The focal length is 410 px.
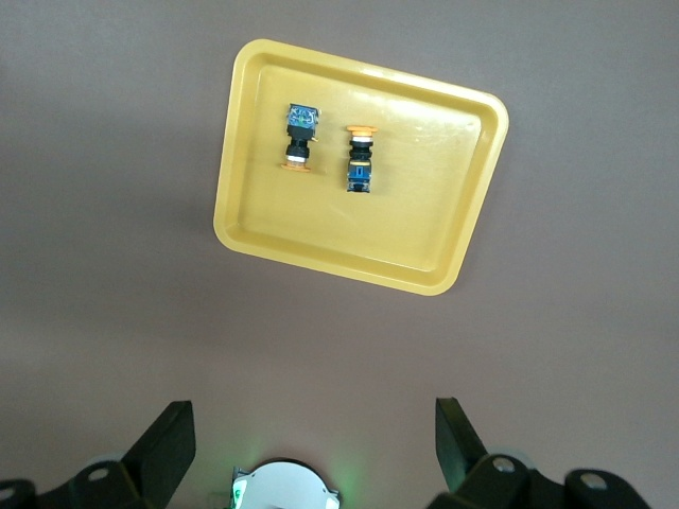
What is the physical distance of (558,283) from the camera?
1.853 feet

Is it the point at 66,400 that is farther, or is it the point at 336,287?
the point at 66,400

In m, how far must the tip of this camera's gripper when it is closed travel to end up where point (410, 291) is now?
0.407

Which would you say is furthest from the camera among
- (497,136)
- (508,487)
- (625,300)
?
(625,300)

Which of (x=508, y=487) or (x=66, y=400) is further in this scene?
(x=66, y=400)

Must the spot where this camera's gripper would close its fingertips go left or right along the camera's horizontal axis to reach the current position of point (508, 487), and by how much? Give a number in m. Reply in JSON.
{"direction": "right", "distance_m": 0.050}

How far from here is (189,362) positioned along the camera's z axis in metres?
0.644

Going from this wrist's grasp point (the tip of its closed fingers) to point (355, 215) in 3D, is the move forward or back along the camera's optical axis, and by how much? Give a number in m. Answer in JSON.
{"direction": "forward", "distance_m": 0.391}

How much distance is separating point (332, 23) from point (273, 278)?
13.28 inches

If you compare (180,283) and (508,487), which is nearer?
(508,487)

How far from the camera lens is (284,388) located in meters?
0.648

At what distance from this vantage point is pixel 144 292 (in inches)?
24.07

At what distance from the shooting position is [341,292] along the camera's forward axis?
591 millimetres

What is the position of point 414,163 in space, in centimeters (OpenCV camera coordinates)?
(9.3, -11.9, 52.8)

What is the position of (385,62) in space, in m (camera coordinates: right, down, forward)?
(0.053, -0.235, 0.493)

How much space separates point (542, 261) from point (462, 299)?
0.392ft

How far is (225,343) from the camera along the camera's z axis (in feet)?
2.064

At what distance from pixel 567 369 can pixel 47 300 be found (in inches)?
31.31

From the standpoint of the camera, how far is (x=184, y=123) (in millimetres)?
531

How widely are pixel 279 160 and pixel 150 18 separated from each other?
227mm

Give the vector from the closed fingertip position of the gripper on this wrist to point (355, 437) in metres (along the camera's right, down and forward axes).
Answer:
(0.034, 0.237, 0.505)

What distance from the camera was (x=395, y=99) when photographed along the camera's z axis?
1.653ft

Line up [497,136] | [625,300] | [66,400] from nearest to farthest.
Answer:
1. [497,136]
2. [625,300]
3. [66,400]

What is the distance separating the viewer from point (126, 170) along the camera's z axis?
555 millimetres

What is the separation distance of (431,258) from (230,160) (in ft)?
0.966

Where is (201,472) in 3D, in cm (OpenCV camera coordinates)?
(-24.7, 38.0, 71.6)

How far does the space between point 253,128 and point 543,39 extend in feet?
1.195
